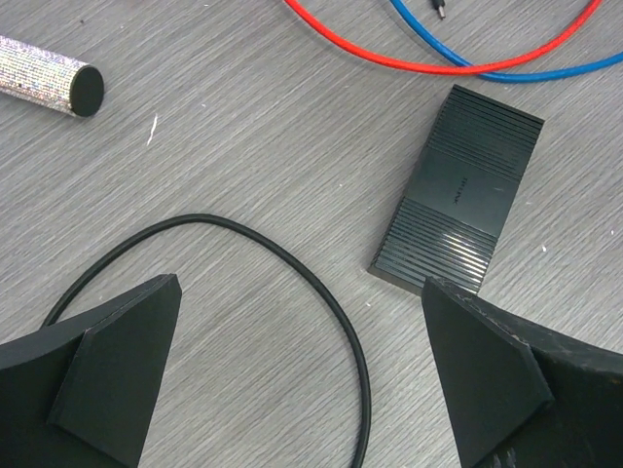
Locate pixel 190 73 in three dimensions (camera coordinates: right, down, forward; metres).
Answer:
(-0.094, -0.124, 0.323)

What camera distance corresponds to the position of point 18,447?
6.7 cm

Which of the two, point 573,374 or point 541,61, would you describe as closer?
point 573,374

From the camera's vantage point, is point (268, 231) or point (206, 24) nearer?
point (268, 231)

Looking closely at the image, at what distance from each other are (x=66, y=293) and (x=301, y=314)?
16.1cm

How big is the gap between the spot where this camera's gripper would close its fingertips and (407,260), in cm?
12.9

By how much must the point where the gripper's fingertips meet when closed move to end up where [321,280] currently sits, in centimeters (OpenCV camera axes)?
(1.2, 1.3, 13.8)

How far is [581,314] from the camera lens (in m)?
0.28

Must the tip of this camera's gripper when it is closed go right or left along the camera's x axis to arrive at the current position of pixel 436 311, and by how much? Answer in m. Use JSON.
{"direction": "right", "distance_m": 0.045}

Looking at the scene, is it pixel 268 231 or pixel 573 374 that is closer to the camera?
pixel 573 374

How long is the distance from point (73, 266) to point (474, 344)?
0.28m

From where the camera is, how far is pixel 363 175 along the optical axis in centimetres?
30.3

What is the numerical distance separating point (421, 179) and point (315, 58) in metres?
0.13

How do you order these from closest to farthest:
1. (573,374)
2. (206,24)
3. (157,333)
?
(573,374)
(157,333)
(206,24)

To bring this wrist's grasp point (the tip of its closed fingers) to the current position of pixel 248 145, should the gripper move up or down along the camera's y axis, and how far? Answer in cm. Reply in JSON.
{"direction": "up", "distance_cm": 8.3}

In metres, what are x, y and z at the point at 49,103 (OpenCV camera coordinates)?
(-0.185, -0.092, 0.292)

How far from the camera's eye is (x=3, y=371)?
0.07 m

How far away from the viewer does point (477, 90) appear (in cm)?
31.6

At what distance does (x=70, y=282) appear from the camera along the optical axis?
289mm

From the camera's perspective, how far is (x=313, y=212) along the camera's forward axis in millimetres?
297

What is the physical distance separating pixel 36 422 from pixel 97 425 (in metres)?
0.02

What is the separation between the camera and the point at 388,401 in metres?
0.27

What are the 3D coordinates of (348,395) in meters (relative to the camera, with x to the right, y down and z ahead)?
(0.023, 0.104, 0.270)

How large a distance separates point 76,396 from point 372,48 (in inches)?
12.35

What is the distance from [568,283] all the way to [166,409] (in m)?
0.28

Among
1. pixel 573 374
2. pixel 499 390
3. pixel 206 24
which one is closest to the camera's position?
pixel 573 374

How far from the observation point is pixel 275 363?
27.5 cm
